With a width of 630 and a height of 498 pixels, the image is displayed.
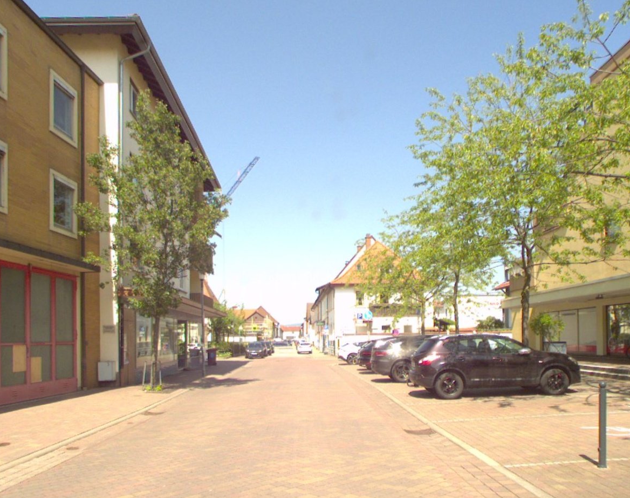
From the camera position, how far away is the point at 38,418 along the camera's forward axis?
33.3 feet

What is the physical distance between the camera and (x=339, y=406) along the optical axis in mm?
11689

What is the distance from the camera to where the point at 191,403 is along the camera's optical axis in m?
13.0

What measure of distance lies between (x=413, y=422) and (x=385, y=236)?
25100 mm

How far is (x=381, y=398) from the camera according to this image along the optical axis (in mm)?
13416

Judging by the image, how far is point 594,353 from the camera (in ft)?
78.9

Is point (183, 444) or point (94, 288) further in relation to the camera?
point (94, 288)

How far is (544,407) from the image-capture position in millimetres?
10774

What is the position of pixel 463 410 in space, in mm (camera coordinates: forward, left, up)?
(10656, -3090, -3370)

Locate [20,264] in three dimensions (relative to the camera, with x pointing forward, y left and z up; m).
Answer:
(13.10, 7.44, -0.42)

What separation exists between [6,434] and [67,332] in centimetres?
695

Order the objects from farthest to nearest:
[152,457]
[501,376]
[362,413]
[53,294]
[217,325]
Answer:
[217,325]
[53,294]
[501,376]
[362,413]
[152,457]

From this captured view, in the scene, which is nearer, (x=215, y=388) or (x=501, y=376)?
(x=501, y=376)

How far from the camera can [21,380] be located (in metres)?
12.6

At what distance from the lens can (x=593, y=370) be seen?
17571 mm

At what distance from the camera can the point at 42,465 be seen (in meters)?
6.31

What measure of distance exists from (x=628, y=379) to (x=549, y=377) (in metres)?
4.55

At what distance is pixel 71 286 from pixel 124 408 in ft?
17.0

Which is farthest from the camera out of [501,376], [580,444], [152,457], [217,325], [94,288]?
[217,325]

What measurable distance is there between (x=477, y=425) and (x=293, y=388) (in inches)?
304

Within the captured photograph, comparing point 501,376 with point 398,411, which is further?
point 501,376

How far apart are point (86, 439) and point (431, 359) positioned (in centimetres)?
828

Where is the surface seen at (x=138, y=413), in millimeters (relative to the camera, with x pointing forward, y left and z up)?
(11284, 3988, -3675)
